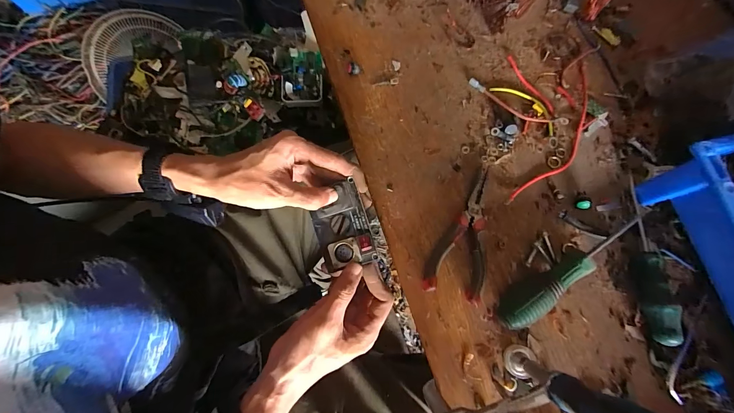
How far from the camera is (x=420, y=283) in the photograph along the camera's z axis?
329 mm

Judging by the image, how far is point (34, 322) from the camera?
0.655ft

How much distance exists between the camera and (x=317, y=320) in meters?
0.285

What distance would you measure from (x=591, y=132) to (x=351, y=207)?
0.307 m

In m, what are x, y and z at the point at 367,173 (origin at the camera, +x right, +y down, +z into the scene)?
(0.001, -0.040, 0.375)

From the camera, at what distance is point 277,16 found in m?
1.082

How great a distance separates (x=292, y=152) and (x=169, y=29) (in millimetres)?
1081

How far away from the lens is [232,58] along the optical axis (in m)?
0.676

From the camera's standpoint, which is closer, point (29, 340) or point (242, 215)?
point (29, 340)

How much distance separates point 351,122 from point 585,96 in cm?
29.5

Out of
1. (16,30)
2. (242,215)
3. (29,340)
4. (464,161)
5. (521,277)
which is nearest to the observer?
(29,340)

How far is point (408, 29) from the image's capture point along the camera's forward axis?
428 millimetres

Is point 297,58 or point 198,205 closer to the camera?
point 198,205

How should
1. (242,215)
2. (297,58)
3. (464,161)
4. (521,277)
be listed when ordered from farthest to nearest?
(297,58) → (242,215) → (464,161) → (521,277)

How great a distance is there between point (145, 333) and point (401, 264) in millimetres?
254

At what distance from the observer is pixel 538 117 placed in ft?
1.252

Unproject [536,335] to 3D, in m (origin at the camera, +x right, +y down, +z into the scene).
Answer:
(0.173, 0.131, 0.316)

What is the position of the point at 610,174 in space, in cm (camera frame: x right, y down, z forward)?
(28.3, -3.8, 36.2)

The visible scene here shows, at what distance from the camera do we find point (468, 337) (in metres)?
0.318

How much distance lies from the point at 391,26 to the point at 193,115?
442 millimetres

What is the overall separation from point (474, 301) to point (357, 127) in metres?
0.243

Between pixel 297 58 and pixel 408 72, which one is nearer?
pixel 408 72

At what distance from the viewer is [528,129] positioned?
1.244 feet
